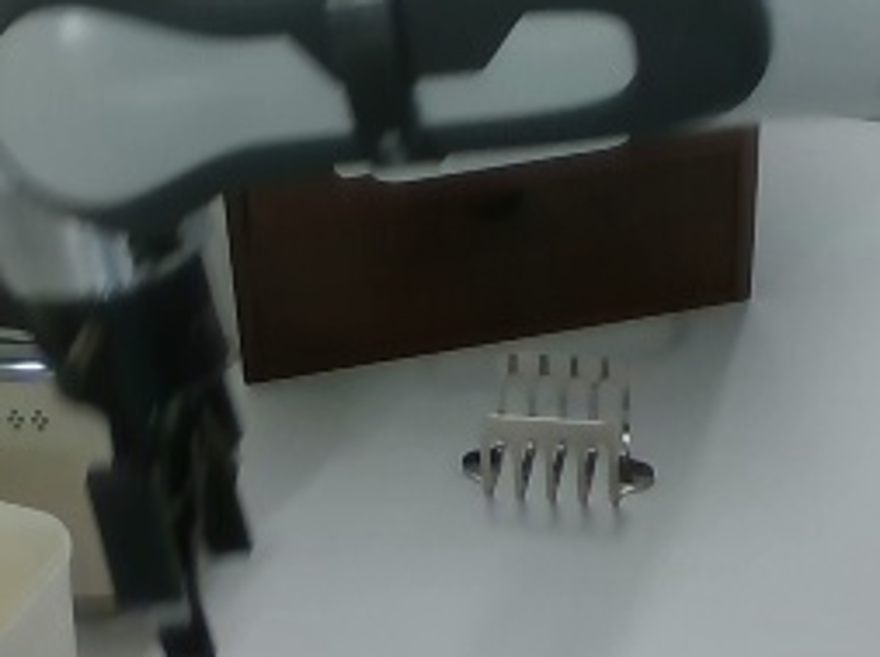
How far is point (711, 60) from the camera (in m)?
0.604
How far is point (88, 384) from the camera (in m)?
0.827
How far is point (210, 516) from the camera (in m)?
0.938
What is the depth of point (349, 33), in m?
0.626
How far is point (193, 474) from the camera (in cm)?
84.9
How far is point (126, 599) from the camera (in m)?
0.822
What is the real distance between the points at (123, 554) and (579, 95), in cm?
29.3
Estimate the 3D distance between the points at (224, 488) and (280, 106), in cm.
32.3
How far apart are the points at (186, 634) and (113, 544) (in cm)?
5.6
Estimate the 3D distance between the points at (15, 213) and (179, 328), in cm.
8.0
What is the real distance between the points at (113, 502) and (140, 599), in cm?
4.2
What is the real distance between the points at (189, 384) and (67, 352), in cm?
4.9
